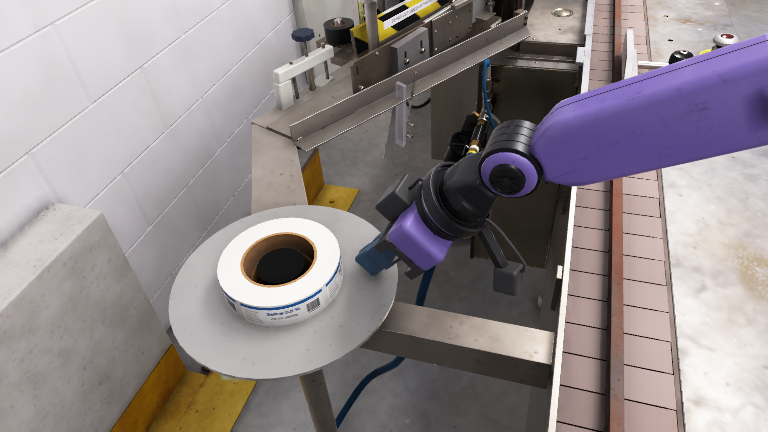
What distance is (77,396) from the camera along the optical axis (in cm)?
124.2

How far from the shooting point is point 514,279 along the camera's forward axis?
49.2cm

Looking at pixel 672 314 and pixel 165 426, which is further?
pixel 165 426

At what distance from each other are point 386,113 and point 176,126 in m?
1.196

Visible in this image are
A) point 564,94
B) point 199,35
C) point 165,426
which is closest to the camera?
point 564,94

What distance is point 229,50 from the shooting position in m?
1.849

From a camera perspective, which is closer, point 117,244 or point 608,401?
point 608,401

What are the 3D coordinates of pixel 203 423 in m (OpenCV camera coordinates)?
(-0.485, 0.558, 1.495)

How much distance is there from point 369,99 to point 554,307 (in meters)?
0.449

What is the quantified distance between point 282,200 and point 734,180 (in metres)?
0.595

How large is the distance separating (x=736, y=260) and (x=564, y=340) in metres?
0.236

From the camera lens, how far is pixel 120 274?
131.4 centimetres

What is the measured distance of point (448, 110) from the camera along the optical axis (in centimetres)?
164.3

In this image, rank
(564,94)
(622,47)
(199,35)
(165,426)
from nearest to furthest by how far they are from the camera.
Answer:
(622,47)
(564,94)
(165,426)
(199,35)

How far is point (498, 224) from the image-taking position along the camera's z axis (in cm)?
134.4

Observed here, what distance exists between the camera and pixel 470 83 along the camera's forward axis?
156.5 cm

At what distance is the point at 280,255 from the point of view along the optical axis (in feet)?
1.996

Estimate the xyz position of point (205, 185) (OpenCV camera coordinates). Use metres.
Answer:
(-0.587, -0.100, 1.830)

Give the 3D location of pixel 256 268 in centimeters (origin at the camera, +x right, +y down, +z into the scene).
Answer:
(-13.7, 5.6, 59.7)

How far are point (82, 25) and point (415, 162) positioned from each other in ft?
4.446

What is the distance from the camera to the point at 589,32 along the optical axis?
3.363ft

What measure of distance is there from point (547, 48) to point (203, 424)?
1.264m

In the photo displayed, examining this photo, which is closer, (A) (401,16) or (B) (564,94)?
(A) (401,16)
